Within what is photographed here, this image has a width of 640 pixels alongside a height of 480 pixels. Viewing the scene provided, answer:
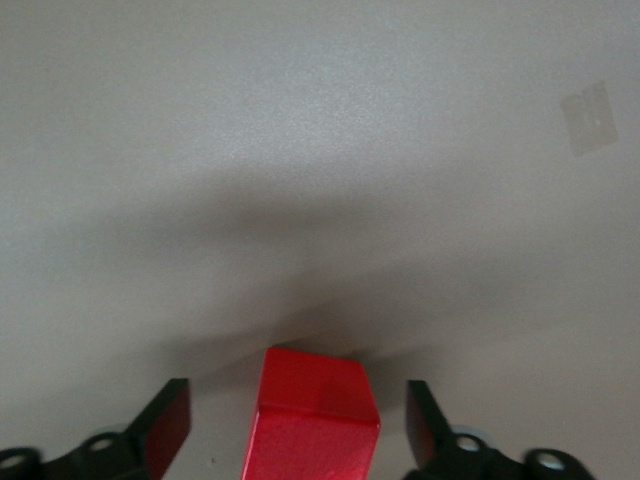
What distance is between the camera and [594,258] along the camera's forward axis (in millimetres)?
197

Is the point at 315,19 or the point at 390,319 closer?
the point at 315,19

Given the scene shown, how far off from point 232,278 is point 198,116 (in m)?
0.075

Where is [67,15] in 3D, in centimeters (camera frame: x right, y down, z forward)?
(-10.5, -9.4, 15.9)

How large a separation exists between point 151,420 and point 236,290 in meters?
0.074

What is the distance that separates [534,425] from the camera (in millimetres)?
212

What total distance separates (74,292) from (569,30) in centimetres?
25.8

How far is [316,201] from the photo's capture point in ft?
0.592

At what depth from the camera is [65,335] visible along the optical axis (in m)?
0.182

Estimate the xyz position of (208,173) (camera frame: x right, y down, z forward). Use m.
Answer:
(-0.052, -0.032, 0.174)

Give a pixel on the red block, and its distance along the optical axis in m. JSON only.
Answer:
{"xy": [313, 416], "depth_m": 0.147}

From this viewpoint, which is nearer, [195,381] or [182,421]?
[182,421]

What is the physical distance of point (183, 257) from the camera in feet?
0.590

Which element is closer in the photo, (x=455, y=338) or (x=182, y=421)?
(x=182, y=421)

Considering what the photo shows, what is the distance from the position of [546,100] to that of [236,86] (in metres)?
0.143

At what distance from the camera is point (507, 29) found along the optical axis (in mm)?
174

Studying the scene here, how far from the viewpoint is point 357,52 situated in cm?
17.0

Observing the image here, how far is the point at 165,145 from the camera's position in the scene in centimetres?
17.1
